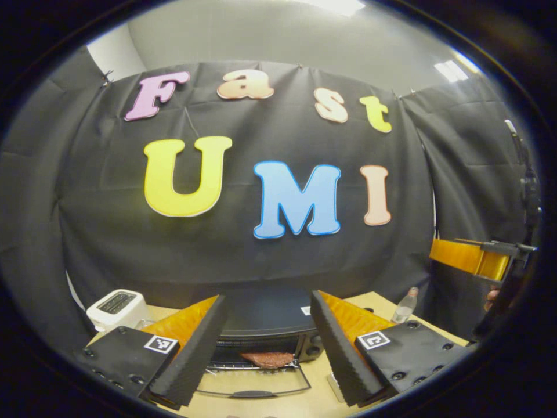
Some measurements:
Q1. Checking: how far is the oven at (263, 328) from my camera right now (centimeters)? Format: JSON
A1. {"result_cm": 33.1}

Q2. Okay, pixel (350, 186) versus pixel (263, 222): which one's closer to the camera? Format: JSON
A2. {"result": "pixel (263, 222)"}

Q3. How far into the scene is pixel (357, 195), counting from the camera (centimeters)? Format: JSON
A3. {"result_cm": 80.1}

